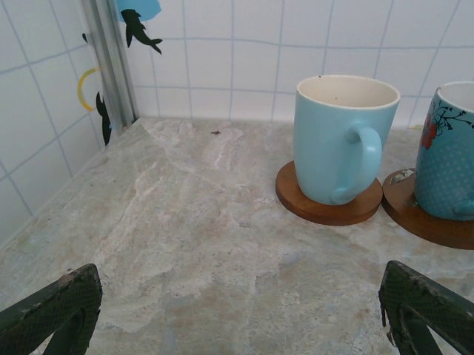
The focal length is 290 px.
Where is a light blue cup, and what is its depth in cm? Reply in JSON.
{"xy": [344, 112], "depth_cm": 21.1}
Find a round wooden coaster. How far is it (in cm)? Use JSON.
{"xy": [361, 208], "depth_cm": 27.7}
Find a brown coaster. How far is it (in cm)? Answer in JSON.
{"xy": [449, 233], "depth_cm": 24.8}
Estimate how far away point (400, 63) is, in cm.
42.5
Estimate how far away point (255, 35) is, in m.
0.434
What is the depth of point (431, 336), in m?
0.080
